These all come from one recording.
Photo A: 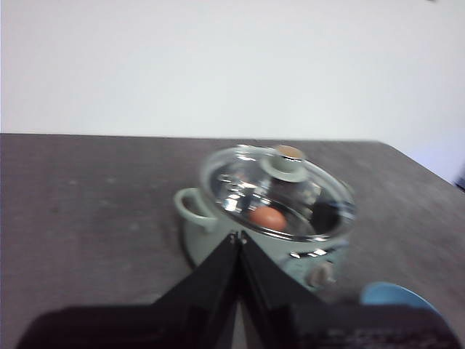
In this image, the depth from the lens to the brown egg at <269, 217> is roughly 0.513 m.
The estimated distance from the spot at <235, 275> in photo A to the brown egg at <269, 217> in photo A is 0.404 m.
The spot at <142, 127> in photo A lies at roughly 0.836 m from the camera.
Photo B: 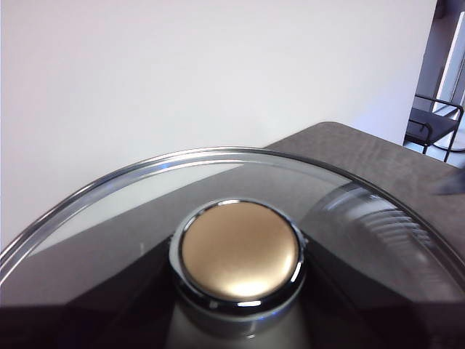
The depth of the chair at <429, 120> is 1.922 m.
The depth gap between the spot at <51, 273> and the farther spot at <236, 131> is 0.752 m.
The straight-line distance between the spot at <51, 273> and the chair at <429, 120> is 2.147 m.
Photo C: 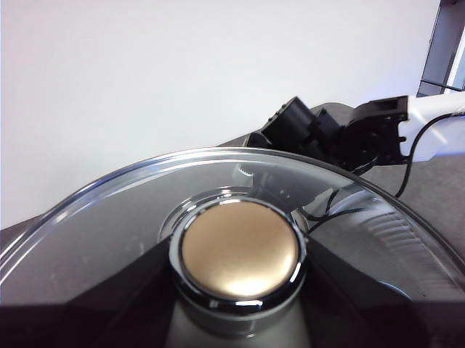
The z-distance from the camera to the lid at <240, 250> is 0.093 m.
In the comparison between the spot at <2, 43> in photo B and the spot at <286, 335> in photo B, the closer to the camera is the spot at <286, 335> in photo B.
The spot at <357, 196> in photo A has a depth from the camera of 0.808 m.
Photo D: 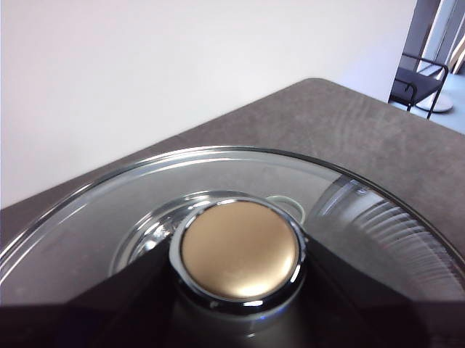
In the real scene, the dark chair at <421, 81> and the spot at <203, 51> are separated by 1.581 m, point to point.
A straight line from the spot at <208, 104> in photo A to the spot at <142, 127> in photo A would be 0.181 m long.
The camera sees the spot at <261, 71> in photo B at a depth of 0.899 m.
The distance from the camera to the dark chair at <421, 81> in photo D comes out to 1.874 m.
